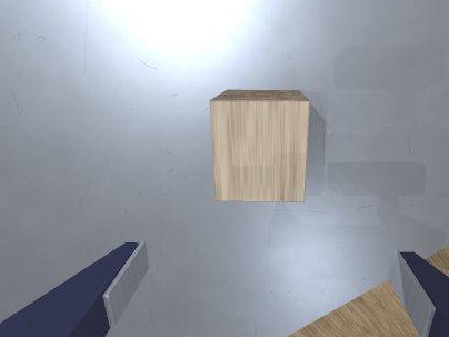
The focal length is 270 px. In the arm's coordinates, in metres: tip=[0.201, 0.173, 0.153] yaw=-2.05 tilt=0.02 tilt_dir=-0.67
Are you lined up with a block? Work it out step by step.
Block: pixel (260, 145)
Going straight down, the gripper lands at: (269, 166)
Error right in the image ≈ -0.006 m
Error up in the image ≈ 0.013 m
Image right, in the arm's axes = (cos(yaw), sin(yaw)) = (cos(-2.05), sin(-2.05)) = (-0.461, -0.887)
Image up, in the arm's axes = (-sin(yaw), cos(yaw)) = (0.887, -0.461)
Move = error right × image right + error up × image up = -0.006 × (-0.461, -0.887) + 0.013 × (0.887, -0.461) = (0.014, -0.001) m
Goal = tip + move = (0.201, 0.173) + (0.014, -0.001) = (0.215, 0.172) m
Length of the move = √(0.014² + (-0.001)²) = 0.014 m
Lined up (within 0.02 m)? 0.014 < 0.02, so yes
